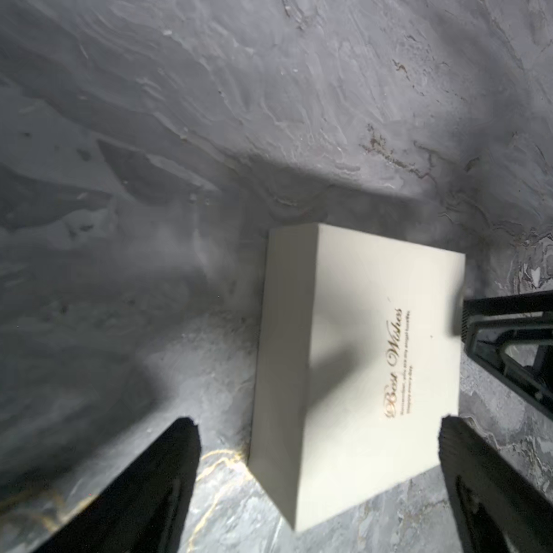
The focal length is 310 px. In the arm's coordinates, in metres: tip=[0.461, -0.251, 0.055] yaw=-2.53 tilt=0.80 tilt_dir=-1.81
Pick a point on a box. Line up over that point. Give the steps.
Box: at (363, 358)
Going straight down, the gripper lands at: (310, 429)
Offset right in the picture ≈ 0.023 m
Offset up in the picture ≈ 0.018 m
Picture right, in the arm's axes = (cos(yaw), sin(yaw)) = (cos(-2.53), sin(-2.53)) = (-0.819, -0.574)
Picture up, in the arm's axes = (-sin(yaw), cos(yaw)) = (0.574, -0.819)
Move = offset right · picture right + offset up · picture up = 0.023 · (-0.819, -0.574) + 0.018 · (0.574, -0.819) = (-0.009, -0.028) m
Target = tip + move = (0.461, -0.251) + (-0.009, -0.028) = (0.452, -0.279) m
Distance to move = √((-0.009)² + (-0.028)²) = 0.029 m
Already lined up (within 0.02 m)? 0.029 ≥ 0.02, so no
